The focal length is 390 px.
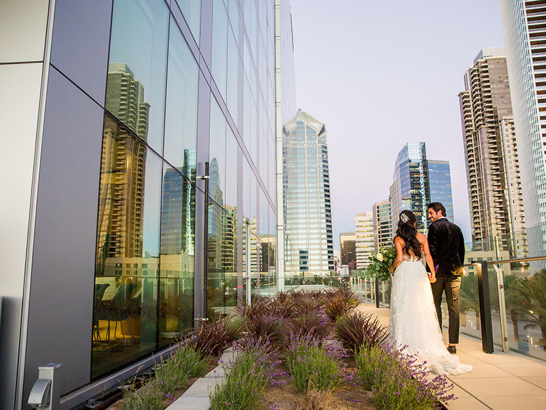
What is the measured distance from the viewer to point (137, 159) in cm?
489

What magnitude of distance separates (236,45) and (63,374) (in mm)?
11131

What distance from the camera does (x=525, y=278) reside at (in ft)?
16.6

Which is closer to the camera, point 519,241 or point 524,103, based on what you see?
point 519,241

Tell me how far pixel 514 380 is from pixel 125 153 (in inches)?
191

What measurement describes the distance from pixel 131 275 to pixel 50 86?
2293mm

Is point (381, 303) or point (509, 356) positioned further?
point (381, 303)

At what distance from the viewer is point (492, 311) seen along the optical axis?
18.5 ft

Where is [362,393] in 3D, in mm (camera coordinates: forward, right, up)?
(3630, 833, -1745)

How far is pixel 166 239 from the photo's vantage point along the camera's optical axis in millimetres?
5837

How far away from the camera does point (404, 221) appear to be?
534cm

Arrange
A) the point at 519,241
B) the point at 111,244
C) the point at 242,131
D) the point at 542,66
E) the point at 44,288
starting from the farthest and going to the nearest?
the point at 542,66
the point at 242,131
the point at 519,241
the point at 111,244
the point at 44,288

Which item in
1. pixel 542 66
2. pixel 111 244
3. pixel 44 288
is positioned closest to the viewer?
pixel 44 288

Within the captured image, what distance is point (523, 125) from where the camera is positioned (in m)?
76.4

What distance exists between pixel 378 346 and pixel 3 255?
372 cm

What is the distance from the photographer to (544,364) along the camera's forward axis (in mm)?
4578

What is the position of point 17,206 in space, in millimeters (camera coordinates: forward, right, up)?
(2991, -1905, -12)

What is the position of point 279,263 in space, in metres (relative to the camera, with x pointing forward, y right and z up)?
(23.23, 0.38, -3.46)

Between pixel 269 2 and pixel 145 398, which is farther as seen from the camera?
pixel 269 2

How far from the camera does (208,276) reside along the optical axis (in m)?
7.85

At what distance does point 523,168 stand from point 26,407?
9012 centimetres

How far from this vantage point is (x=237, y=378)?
3.15 meters

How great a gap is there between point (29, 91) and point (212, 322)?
4598 mm
